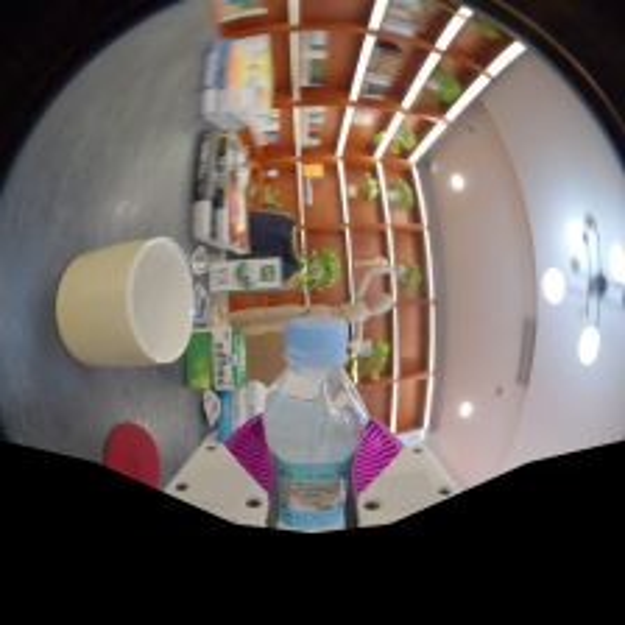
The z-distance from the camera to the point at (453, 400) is 2.14 m.
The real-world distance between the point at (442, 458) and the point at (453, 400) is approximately 0.83 m.
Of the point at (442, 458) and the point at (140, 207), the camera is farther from the point at (442, 458).
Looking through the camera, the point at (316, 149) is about 2.17 m away.
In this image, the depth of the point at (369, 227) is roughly 2.29 m.
